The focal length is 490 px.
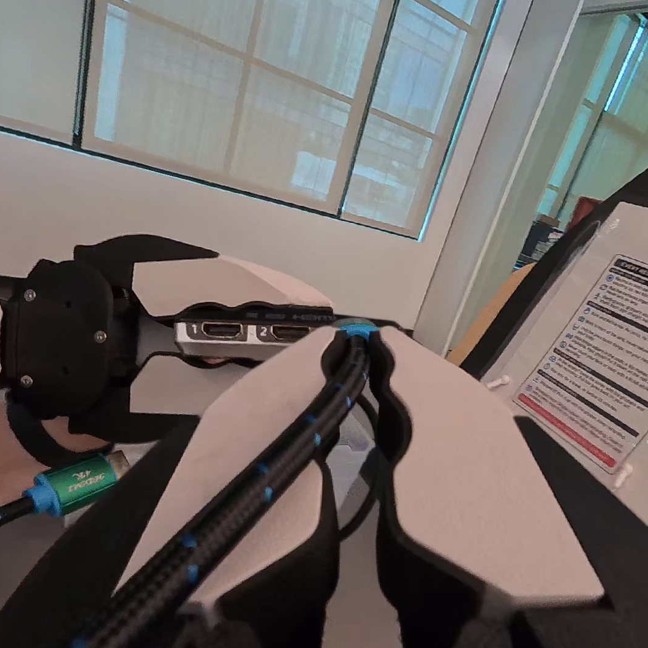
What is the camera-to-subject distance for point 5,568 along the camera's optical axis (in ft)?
1.349

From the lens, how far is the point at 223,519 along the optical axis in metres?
0.072

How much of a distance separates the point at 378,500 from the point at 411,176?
10.702 ft

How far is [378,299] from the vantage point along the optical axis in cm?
375.2

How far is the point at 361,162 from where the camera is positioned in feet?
11.059

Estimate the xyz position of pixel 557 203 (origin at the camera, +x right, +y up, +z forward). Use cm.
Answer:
(204.6, 102.5, 422.5)

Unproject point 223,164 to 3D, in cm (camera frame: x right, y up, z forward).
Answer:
(-56.5, 90.7, 302.3)

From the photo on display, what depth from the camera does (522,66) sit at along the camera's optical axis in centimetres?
334.6

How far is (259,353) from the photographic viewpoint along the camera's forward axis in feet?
0.640

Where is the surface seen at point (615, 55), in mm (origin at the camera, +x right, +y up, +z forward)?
(2325, 2099, 3894)

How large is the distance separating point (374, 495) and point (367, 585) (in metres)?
0.138

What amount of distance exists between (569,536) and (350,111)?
11.261 ft

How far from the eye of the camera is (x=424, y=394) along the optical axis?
0.323 ft

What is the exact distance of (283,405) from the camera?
9.8 cm

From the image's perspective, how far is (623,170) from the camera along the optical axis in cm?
442.0

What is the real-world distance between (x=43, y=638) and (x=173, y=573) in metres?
0.016
